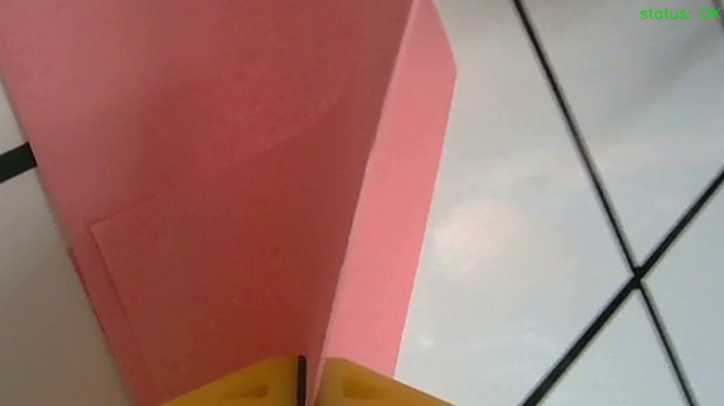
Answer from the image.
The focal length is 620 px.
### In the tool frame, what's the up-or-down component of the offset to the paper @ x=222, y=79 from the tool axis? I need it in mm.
Up 34 mm

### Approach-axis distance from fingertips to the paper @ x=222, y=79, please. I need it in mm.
About 43 mm

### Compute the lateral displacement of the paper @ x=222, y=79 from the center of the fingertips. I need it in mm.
Left 16 mm

